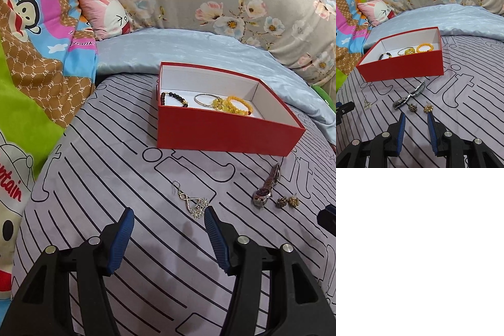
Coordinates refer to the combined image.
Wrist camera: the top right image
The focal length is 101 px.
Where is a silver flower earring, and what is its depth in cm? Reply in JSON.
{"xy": [366, 104], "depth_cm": 23.0}
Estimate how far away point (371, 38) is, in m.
0.497
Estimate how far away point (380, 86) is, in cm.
25.6
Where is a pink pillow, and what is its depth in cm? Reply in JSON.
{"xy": [377, 11], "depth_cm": 69.3}
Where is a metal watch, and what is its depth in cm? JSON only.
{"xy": [410, 94], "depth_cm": 20.6}
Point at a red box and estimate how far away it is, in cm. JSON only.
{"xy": [403, 68], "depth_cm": 22.5}
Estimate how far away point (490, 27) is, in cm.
31.5
